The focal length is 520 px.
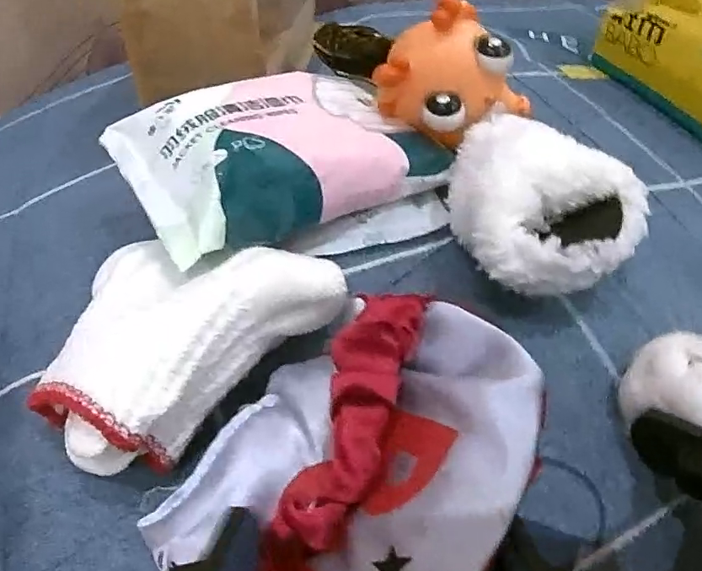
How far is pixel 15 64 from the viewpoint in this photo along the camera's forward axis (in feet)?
1.04

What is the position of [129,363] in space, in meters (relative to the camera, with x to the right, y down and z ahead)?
(-0.053, 0.017, 0.114)

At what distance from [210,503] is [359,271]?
3.90 inches

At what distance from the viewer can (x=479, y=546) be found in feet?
0.30

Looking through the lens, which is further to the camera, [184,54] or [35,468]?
[184,54]

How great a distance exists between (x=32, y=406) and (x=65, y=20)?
0.33 metres

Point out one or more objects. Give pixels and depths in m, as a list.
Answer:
- wipes pack (262, 169): 0.159 m

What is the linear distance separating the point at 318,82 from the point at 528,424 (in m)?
0.16

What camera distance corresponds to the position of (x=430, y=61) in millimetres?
178

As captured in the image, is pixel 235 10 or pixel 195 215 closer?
pixel 195 215

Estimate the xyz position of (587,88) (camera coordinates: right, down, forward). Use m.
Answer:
(0.150, -0.135, 0.297)

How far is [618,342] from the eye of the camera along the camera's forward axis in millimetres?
161

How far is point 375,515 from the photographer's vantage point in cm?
10.2

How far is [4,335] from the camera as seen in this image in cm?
17.7

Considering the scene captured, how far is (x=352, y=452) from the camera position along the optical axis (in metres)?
0.11

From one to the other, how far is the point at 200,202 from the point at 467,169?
0.09 m

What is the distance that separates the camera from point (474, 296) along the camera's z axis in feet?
0.58

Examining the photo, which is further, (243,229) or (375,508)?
(243,229)
